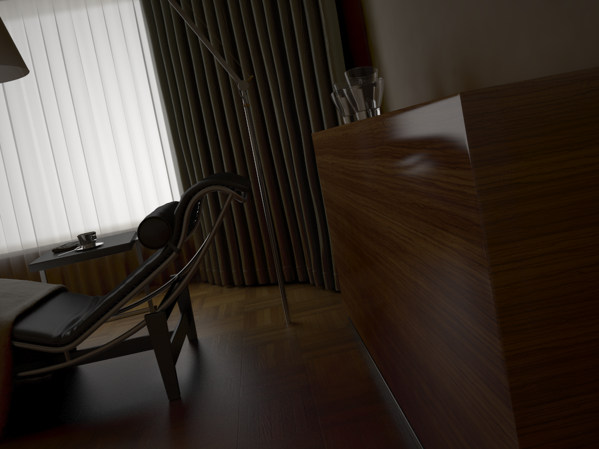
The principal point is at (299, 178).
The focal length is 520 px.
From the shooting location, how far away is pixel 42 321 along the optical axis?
206 cm

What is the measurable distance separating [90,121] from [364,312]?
2678 mm

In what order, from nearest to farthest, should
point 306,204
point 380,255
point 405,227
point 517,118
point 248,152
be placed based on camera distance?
1. point 517,118
2. point 405,227
3. point 380,255
4. point 306,204
5. point 248,152

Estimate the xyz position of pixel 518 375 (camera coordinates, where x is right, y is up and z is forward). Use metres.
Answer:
(0.29, -0.26, 0.68)

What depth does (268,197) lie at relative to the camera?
3.22 meters

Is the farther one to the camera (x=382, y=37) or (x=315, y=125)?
(x=315, y=125)

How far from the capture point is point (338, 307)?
2.65 m

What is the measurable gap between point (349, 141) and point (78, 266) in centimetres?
293

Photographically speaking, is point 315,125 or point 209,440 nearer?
point 209,440

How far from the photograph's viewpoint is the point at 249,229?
130 inches

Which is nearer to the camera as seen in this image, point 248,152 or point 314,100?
point 314,100

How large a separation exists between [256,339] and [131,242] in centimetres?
90

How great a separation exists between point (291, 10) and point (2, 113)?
223cm

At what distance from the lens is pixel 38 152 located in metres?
3.68

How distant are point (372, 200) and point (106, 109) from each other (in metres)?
2.91

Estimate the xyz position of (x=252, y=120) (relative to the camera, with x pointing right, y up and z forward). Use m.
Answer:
(-0.28, 0.35, 3.16)

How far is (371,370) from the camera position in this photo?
1897 millimetres

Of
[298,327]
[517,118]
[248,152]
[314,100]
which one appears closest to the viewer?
[517,118]

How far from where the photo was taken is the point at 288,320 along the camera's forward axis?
2.55 m

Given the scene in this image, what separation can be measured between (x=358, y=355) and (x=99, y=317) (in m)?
1.01

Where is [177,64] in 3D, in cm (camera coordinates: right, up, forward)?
(-81, 76, 344)

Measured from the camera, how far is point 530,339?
68 centimetres

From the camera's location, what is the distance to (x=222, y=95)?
10.6 ft
